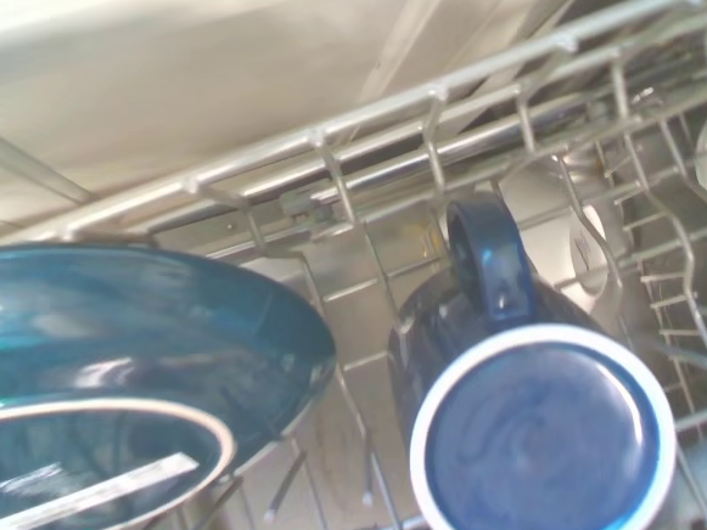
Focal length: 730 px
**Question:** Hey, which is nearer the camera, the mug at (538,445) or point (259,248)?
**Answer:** mug at (538,445)

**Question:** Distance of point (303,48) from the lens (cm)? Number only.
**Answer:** 40.8

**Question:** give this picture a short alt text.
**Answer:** an upside-down blue mug and a teal oval dish in a metal wire dish rack.

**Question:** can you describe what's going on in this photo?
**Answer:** it's a close look into a metal wire rack, likely in a dishwasher, with a dark blue mug sitting upside down on the right. on the left there's a teal-blue oval dish, also turned bottom up, with a pale strip on its base. something white is partly visible below the rack behind the mug.

